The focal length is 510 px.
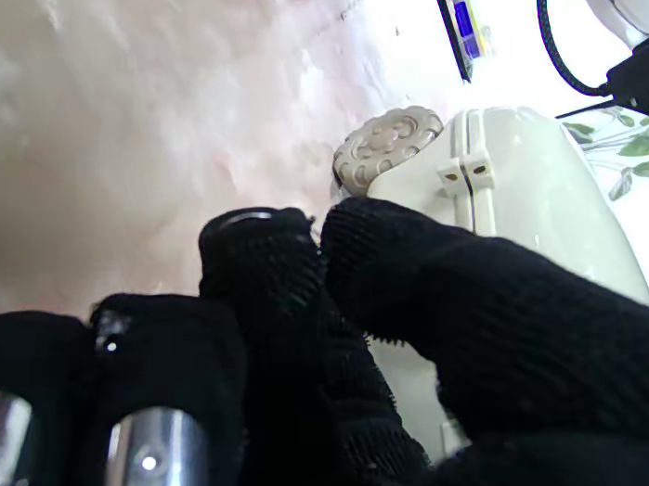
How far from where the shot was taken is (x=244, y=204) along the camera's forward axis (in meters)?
0.193

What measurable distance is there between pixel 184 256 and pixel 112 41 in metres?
0.068

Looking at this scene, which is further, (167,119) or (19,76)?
(167,119)

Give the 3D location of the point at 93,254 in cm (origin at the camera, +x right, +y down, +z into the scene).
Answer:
(-5.7, 0.3, 11.8)

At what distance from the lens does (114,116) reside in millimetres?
136

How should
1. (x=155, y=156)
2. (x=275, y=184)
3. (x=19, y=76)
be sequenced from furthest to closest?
(x=275, y=184)
(x=155, y=156)
(x=19, y=76)

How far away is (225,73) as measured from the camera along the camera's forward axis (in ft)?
0.660

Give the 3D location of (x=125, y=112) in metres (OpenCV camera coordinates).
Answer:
(-0.058, -0.038, 0.141)

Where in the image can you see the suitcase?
(529,187)

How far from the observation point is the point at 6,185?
0.327ft

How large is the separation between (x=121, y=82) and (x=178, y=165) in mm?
31

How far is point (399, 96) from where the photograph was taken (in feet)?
1.655

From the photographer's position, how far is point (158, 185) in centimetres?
14.7

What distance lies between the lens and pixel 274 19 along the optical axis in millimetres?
262

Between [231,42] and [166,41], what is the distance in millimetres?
49

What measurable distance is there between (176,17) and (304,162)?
100 millimetres

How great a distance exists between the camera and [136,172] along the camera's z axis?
0.459 feet
